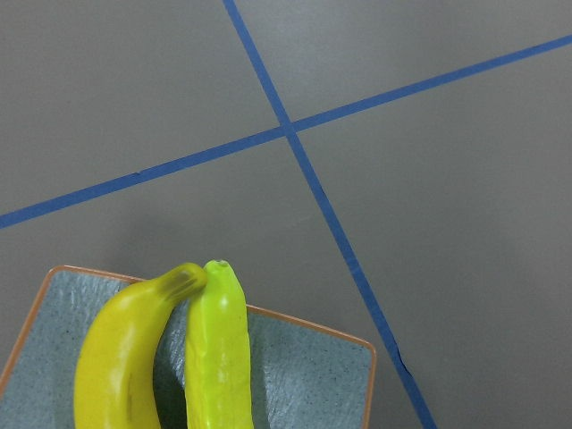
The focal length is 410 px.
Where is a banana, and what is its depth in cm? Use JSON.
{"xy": [217, 346], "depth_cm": 23.0}
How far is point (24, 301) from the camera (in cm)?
29.9
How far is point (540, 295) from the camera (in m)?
0.369
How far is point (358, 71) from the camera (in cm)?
40.4
